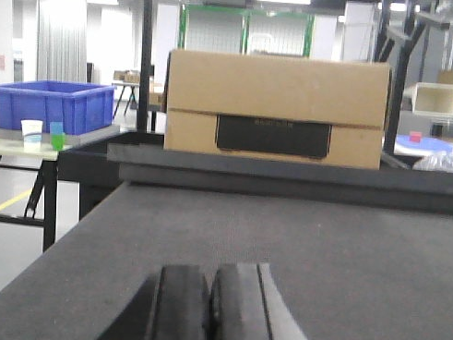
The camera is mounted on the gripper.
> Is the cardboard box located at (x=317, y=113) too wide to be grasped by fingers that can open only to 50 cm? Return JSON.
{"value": false}
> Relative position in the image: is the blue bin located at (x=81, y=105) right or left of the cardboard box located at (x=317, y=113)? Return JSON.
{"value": "left"}
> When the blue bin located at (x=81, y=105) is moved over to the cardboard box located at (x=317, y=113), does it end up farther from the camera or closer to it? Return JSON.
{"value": "closer"}
